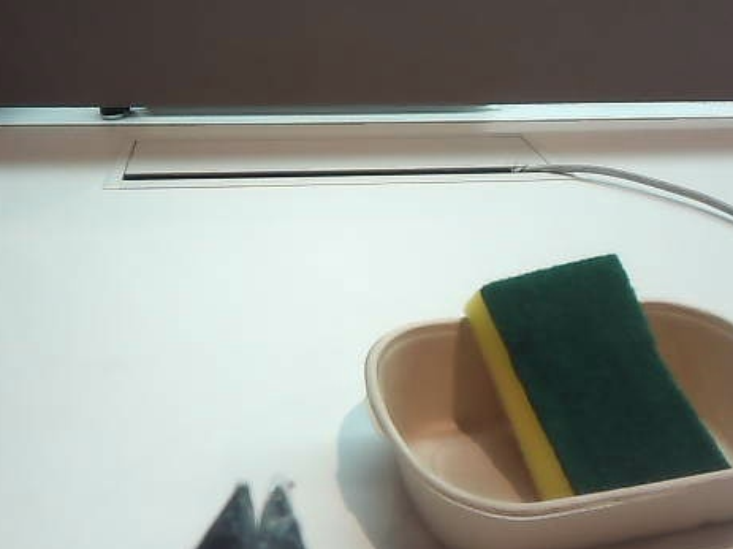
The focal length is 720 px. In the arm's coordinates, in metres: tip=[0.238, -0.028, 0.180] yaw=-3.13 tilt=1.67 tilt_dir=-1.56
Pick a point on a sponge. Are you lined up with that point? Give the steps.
Sponge: at (600, 416)
Where the gripper would land if it went straight down: below the image
Error right in the image ≈ 0.120 m
Error up in the image ≈ 0.162 m
Image right, in the arm's axes = (cos(yaw), sin(yaw)) = (cos(-3.13), sin(-3.13)) = (-1.000, -0.012)
Image up, in the arm's axes = (-sin(yaw), cos(yaw)) = (0.012, -1.000)
Move = error right × image right + error up × image up = 0.120 × (-1.000, -0.012) + 0.162 × (0.012, -1.000) = (-0.118, -0.163) m
Target = tip + move = (0.238, -0.028) + (-0.118, -0.163) = (0.120, -0.191) m
Distance to move = √((-0.118)² + (-0.163)²) = 0.201 m
Lined up (within 0.02 m)? 0.201 ≥ 0.02, so no
